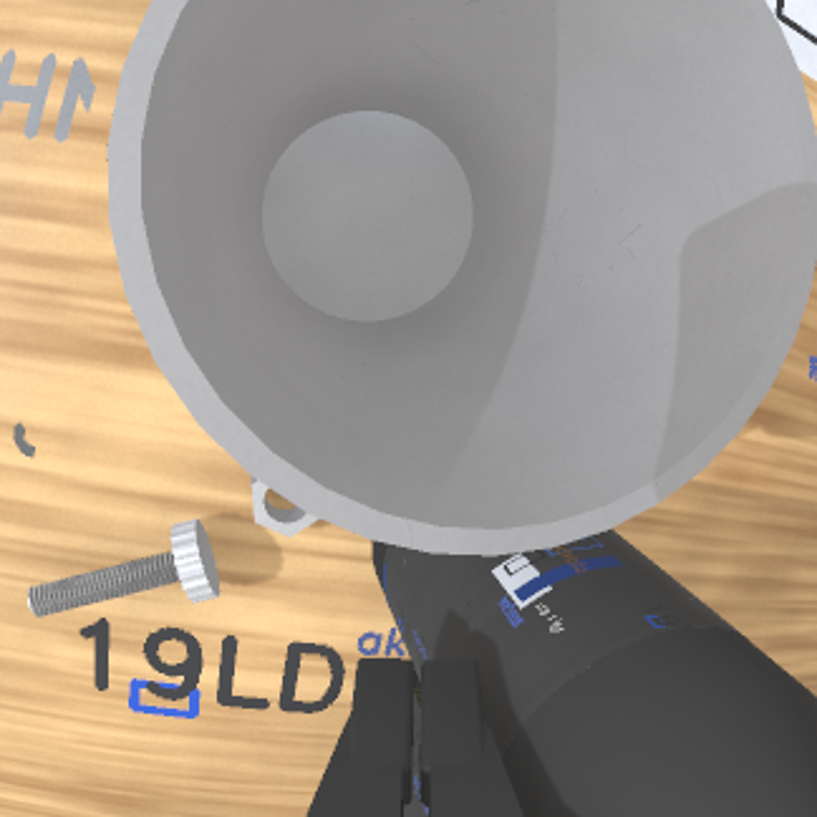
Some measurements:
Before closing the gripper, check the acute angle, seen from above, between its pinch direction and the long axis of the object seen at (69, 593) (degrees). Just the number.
12
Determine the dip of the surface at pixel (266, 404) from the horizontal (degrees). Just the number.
83
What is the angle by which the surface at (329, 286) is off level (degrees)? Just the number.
0
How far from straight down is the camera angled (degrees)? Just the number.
19
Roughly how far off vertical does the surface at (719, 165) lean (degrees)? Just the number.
7
